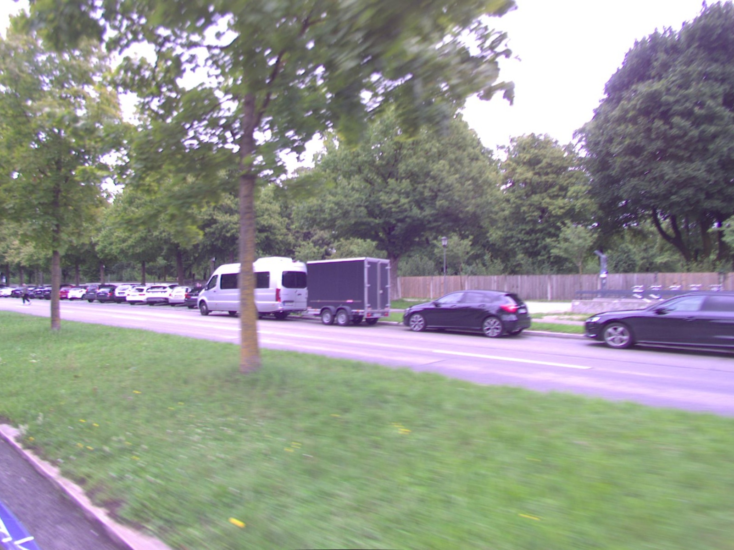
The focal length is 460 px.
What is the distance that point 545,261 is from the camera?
115 ft

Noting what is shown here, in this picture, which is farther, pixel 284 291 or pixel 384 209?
pixel 384 209

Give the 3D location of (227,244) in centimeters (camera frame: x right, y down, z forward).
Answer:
(-1065, -224, 3448)

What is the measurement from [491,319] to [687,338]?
4.79 m

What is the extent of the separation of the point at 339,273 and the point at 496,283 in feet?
64.8

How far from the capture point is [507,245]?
37249mm

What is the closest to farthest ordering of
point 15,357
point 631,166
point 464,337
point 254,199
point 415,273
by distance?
point 254,199 < point 15,357 < point 464,337 < point 631,166 < point 415,273

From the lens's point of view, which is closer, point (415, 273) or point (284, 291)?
point (284, 291)

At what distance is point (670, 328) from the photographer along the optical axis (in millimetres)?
10909

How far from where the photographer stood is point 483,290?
35.0m

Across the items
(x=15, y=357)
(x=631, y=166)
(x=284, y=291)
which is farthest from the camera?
(x=631, y=166)

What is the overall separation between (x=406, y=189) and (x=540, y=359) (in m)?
13.6

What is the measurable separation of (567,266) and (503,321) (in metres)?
28.0

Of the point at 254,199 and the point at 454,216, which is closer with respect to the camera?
the point at 254,199

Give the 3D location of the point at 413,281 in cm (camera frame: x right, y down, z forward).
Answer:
(388, 56, 3884)

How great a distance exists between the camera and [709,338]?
10.5 meters

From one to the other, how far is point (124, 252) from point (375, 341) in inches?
1223

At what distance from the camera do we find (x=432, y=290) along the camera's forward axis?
37.7m

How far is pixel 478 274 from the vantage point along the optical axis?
36.2 metres

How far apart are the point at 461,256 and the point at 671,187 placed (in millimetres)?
13043

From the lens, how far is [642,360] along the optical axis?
9.50 meters

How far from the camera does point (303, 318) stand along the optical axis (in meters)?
20.1

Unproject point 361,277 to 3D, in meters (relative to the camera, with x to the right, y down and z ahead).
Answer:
(-0.20, 0.10, 17.24)
